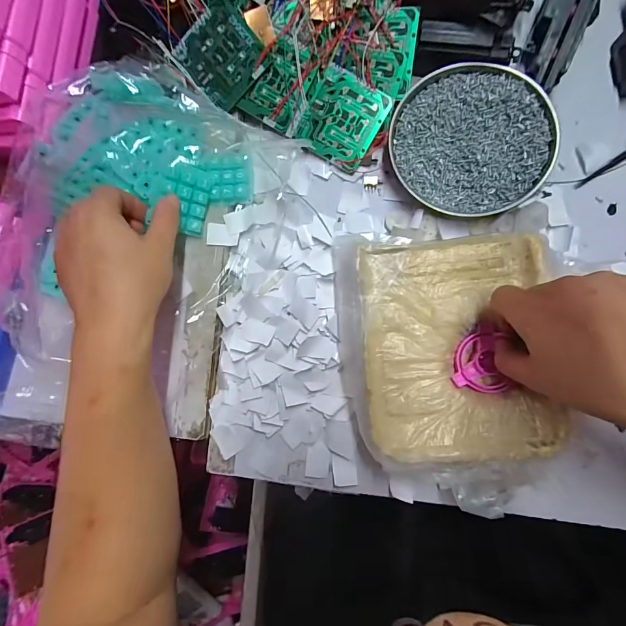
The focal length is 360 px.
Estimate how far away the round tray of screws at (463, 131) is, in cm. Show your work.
Edge pixels: (387, 142), (559, 142)
True size ≈ 15.1 cm
Apparent size = 559 − 387 = 172 px
Depth = focal length × true size / apparent size = 360 × 15.1 / 172 = 31.6 cm
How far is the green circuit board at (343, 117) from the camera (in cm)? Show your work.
Edge pixels: (363, 82), (319, 157)
True size ≈ 7.9 cm
Apparent size = √((363 − 319)² + (157 − 82)²) = 87 px
Depth = focal length × true size / apparent size = 360 × 7.9 / 87 = 32.7 cm
